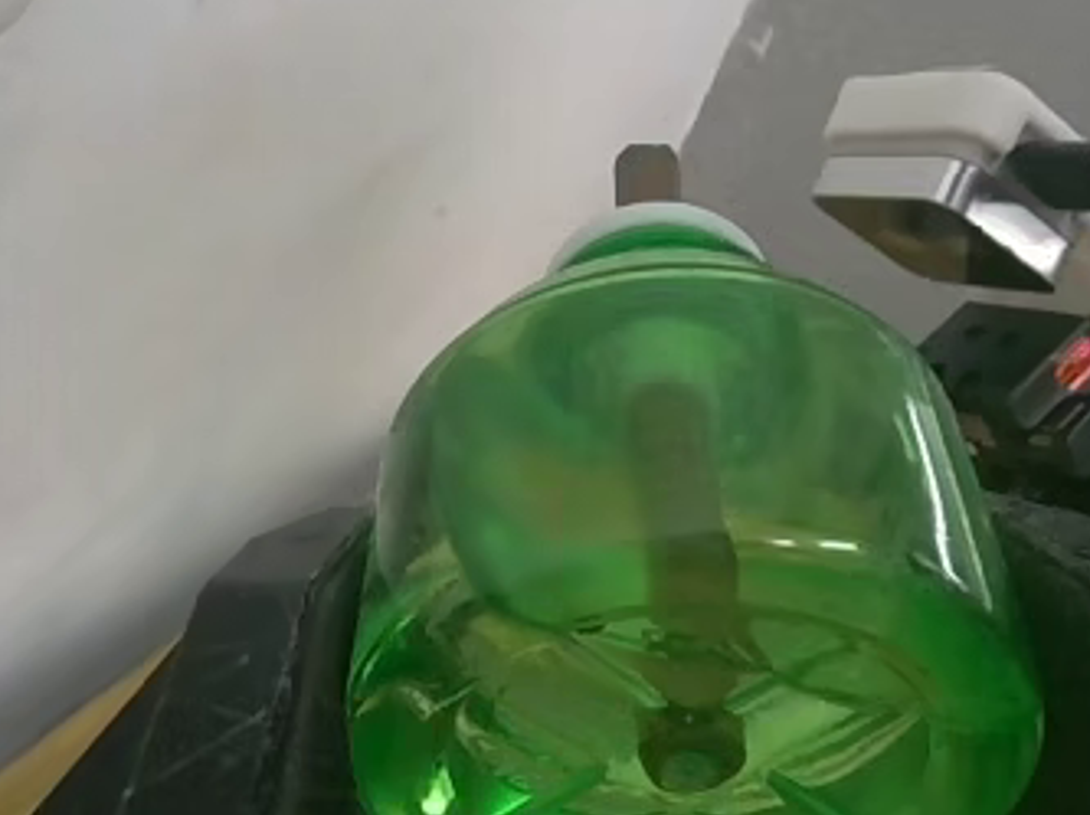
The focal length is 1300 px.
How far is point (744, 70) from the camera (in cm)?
67.9
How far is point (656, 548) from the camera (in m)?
0.073
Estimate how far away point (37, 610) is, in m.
0.323
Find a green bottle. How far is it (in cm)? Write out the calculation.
Location: (689, 662)
Edge pixels: (356, 666), (977, 493)
Span in the image = sqrt((977 - 356)**2 + (666 - 493)**2) = 645 px
Real span ~ 4.0 cm
Distance from the camera = focal length * real span / span in the image = 1300 * 4.0 / 645 = 8.1 cm
